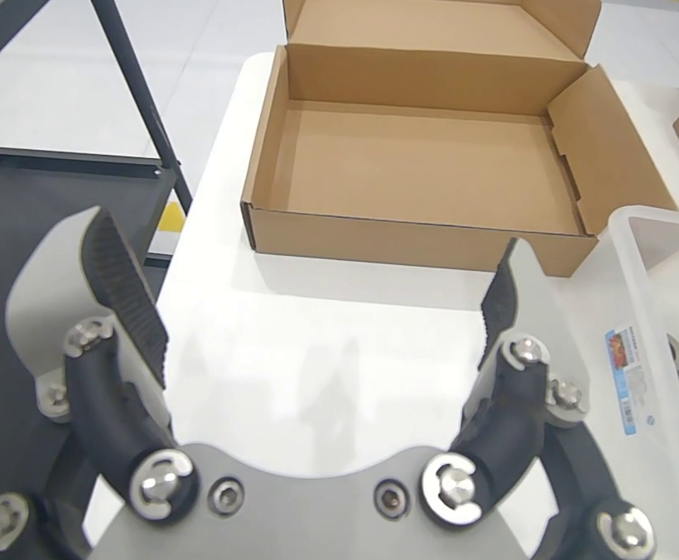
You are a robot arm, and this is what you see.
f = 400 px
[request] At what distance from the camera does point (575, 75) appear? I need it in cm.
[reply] 40.6 centimetres or so.
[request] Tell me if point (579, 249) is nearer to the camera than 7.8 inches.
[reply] nope
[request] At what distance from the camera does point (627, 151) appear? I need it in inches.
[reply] Somewhere near 13.5 inches.
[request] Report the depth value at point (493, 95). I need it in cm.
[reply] Roughly 42.2 centimetres from the viewpoint.
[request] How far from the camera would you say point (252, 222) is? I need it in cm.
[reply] It's 29.2 centimetres away.
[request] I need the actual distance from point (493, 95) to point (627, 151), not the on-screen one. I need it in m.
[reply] The distance is about 0.142 metres.
